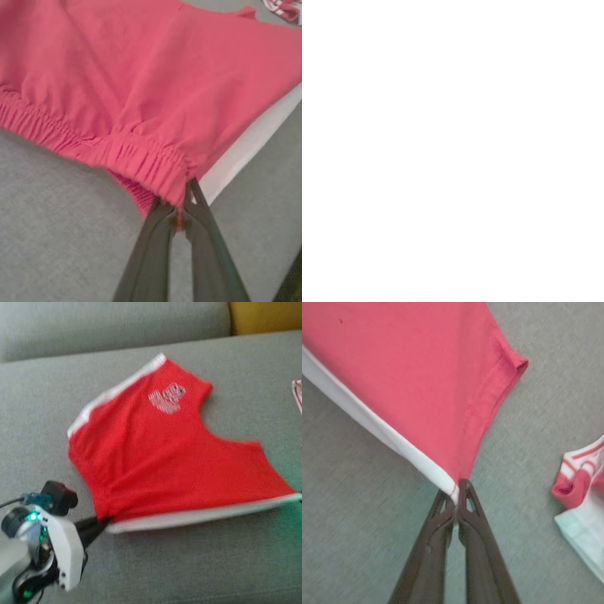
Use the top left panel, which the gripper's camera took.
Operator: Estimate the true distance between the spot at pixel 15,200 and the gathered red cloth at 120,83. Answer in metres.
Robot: 0.11 metres
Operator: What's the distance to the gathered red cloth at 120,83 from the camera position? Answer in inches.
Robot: 7 inches
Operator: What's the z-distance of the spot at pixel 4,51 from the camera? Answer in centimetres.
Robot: 16 centimetres
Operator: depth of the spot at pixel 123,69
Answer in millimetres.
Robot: 175 millimetres
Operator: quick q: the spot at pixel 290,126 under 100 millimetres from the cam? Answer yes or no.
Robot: no
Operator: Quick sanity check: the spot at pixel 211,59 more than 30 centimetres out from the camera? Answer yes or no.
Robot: no
